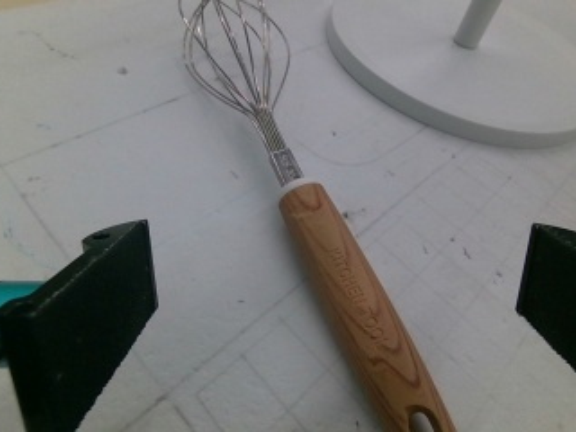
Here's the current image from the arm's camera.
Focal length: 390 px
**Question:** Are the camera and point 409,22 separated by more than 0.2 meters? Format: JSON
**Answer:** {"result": true}

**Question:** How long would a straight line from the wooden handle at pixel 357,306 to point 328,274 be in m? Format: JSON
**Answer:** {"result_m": 0.016}

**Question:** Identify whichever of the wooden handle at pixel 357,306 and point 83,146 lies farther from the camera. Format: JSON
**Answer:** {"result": "point 83,146"}

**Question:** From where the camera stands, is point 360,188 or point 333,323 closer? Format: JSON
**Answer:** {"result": "point 333,323"}

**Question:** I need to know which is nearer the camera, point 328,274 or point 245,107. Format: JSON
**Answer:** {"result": "point 328,274"}

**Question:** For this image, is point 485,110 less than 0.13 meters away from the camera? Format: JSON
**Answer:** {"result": false}

